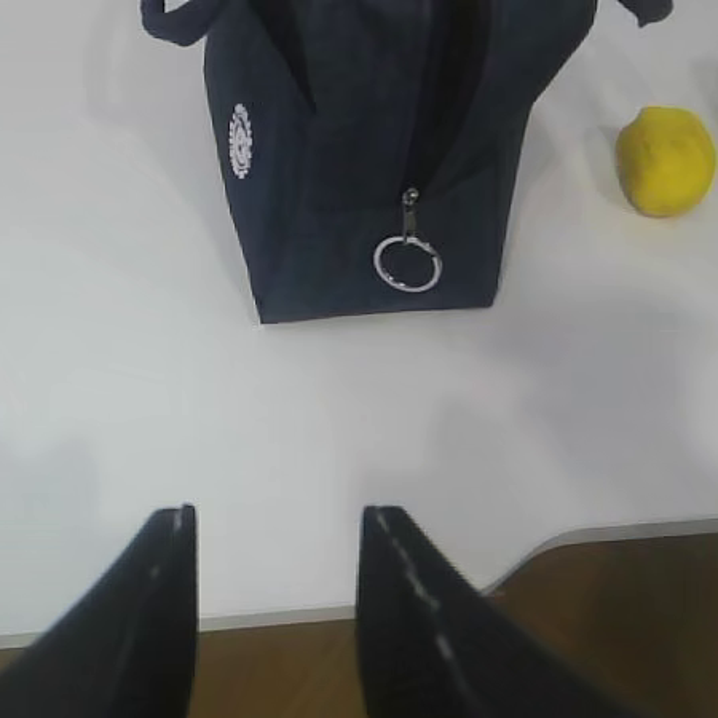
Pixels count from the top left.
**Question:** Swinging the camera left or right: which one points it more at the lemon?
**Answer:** Right

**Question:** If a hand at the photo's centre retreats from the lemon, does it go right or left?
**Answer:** Left

